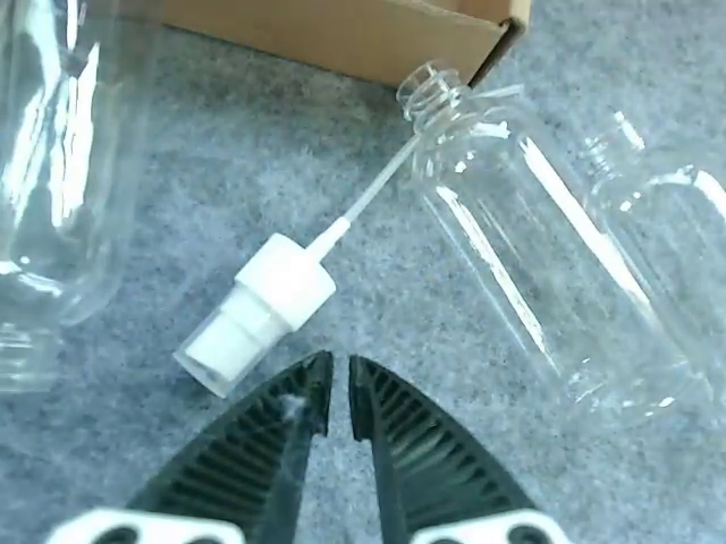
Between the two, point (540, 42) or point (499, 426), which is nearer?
point (499, 426)

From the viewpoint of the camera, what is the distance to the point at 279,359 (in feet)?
0.455

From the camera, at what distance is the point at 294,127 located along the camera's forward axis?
0.155 meters

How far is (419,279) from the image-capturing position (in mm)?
153

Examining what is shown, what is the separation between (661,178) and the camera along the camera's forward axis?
183 millimetres

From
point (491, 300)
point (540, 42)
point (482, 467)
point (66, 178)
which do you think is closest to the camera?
point (482, 467)

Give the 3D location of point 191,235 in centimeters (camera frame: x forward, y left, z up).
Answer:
(14.0, 5.1, 1.0)

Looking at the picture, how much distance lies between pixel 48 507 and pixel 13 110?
10.2cm

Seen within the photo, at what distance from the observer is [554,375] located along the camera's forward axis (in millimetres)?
157

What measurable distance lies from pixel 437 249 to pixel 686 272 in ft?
0.298

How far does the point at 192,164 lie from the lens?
14.5 centimetres

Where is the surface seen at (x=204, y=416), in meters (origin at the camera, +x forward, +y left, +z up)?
(0.131, 0.044, -0.037)

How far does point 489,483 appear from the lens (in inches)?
3.31

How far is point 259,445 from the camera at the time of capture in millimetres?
92

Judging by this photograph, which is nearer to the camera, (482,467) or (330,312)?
(482,467)

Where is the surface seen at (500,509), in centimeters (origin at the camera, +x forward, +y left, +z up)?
(7.9, -1.9, -3.6)

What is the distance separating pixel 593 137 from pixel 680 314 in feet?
0.221

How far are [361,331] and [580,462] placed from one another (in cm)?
7.7

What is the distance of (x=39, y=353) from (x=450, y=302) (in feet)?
0.359

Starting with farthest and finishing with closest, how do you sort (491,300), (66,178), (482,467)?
(491,300)
(66,178)
(482,467)

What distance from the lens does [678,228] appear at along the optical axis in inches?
7.10

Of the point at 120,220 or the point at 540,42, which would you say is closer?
the point at 120,220

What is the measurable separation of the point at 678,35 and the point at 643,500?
177 millimetres
